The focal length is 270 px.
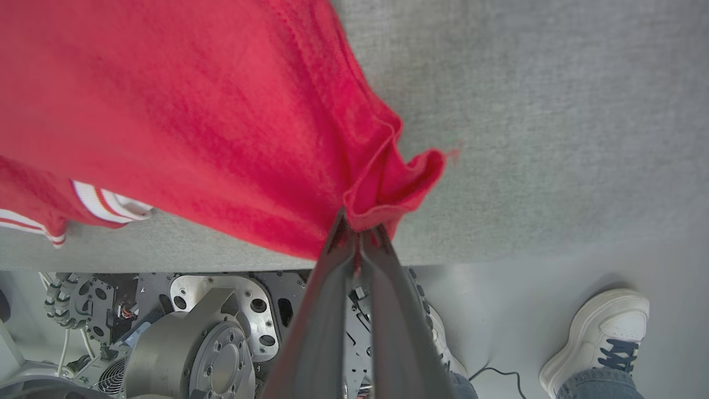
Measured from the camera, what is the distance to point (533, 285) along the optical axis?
1.613 ft

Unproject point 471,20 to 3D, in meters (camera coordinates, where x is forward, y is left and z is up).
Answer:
(0.094, -0.041, 0.062)

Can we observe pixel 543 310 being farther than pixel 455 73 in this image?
Yes

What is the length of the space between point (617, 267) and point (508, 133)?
0.536 meters

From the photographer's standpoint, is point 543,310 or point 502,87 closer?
point 502,87

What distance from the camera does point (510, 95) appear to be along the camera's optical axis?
102 mm

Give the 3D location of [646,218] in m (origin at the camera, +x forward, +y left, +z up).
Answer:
(0.117, -0.133, -0.010)

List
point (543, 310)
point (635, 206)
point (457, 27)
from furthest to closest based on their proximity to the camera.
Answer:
point (543, 310)
point (635, 206)
point (457, 27)

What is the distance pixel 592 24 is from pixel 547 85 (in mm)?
23

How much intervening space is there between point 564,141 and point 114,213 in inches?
8.00

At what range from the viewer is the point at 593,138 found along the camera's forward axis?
0.346ft

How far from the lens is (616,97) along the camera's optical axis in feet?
0.324

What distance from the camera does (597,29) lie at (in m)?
0.091

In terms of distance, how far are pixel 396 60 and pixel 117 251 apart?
19.0 cm

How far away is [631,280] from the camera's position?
1.485 ft

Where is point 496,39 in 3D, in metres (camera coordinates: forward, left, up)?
(0.095, -0.051, 0.056)

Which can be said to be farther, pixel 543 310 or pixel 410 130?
pixel 543 310

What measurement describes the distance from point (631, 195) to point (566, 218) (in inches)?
1.07

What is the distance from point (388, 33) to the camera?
0.097m

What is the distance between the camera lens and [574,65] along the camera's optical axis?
0.096 metres

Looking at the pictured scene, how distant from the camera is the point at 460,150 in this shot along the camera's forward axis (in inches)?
4.45

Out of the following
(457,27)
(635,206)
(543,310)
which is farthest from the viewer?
(543,310)

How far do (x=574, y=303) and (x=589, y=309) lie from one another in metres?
0.023
